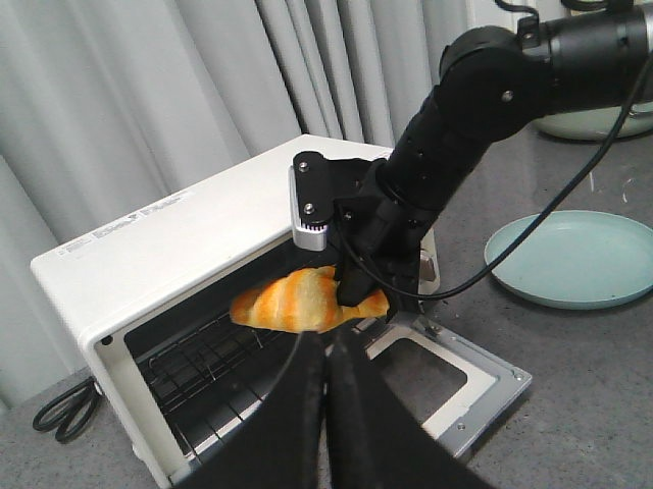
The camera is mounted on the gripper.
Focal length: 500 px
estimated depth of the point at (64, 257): 47.7 centimeters.
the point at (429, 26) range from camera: 88.5 centimeters.
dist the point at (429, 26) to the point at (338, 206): 65.2 centimeters.
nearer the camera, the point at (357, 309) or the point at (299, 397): The point at (299, 397).
